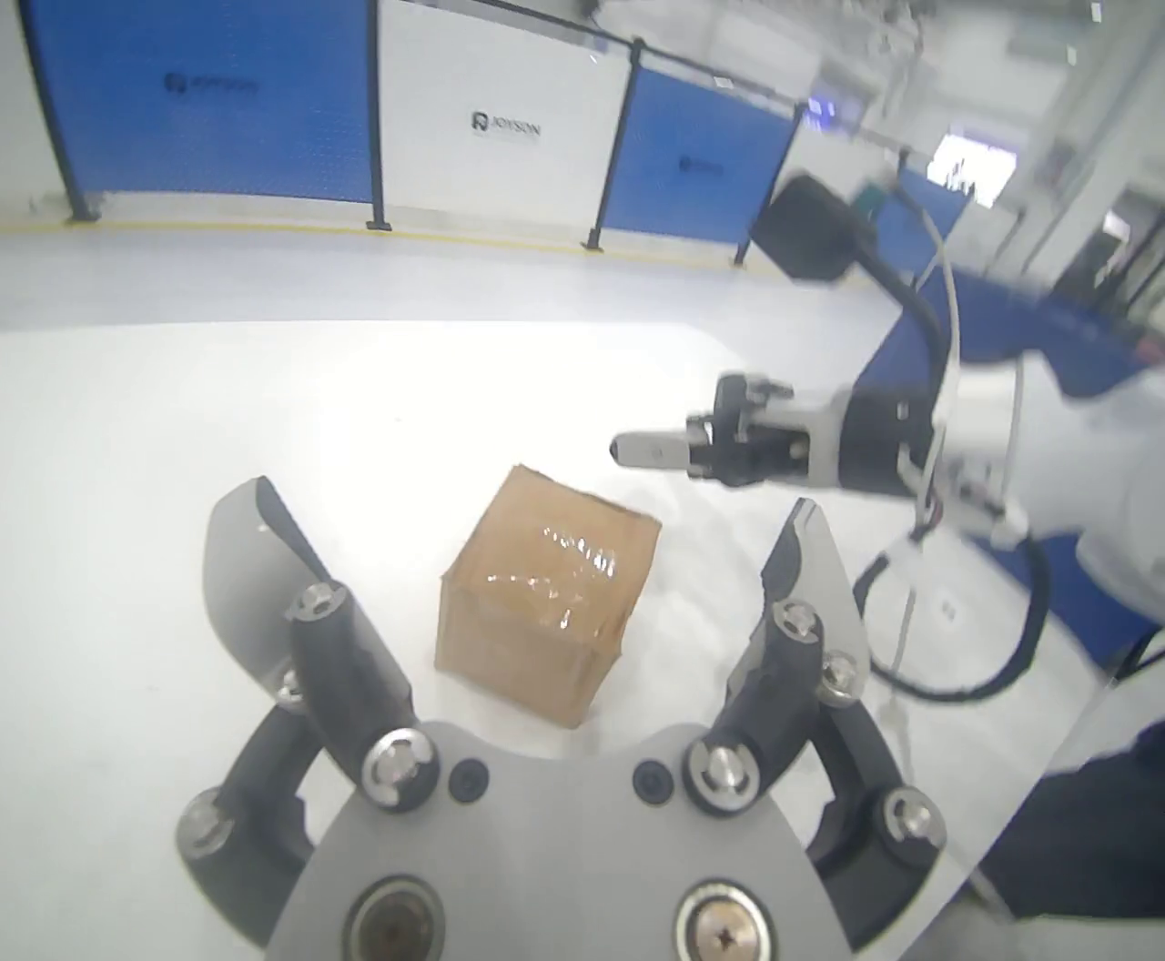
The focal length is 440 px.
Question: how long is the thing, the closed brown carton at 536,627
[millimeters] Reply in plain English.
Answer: Best guess, 107 millimeters.

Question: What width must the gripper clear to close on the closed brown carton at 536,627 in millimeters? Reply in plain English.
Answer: 72 millimeters

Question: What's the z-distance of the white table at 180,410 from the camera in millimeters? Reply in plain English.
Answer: Around 320 millimeters.

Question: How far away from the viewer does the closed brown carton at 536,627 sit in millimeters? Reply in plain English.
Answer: Maybe 166 millimeters.

